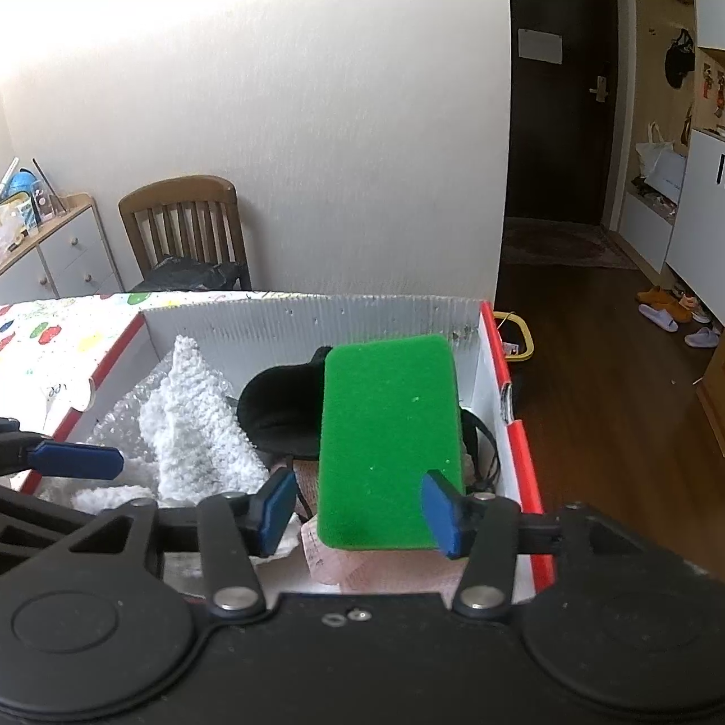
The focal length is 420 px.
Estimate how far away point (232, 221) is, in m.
0.984
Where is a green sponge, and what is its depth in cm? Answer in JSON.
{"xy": [390, 427], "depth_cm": 19.0}
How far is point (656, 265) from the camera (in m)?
1.818
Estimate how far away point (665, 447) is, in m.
1.088
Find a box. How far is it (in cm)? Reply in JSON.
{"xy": [246, 335], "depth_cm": 30.4}
